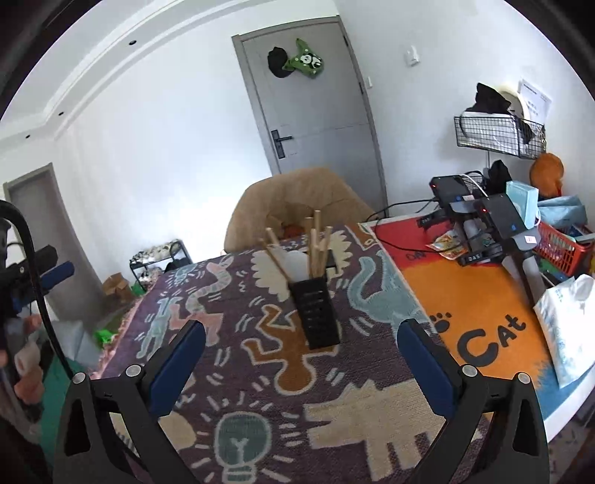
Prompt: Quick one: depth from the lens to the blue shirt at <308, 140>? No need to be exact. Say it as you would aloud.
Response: No blue shirt in this image.

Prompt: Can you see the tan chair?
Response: Yes.

